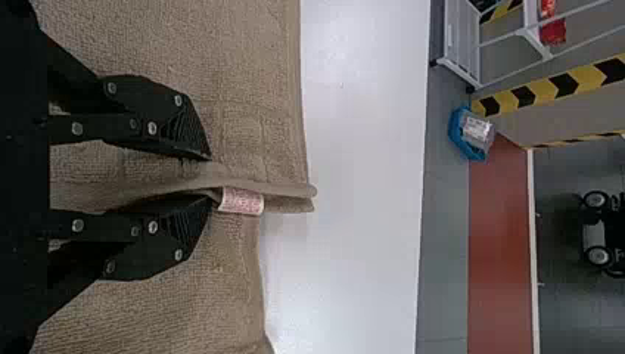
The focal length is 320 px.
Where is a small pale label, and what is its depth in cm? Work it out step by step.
Pixel: (242, 202)
Edge pixels: (222, 199), (263, 204)
Span in pixels = √((263 - 222)² + (204 - 199)²) = 41 px
True span ≈ 2.8 cm
Distance = focal length × true span / span in pixels = 320 × 2.8 / 41 = 21.9 cm
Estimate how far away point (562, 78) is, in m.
1.65
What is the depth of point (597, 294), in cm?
313.8
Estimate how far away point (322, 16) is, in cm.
29.3
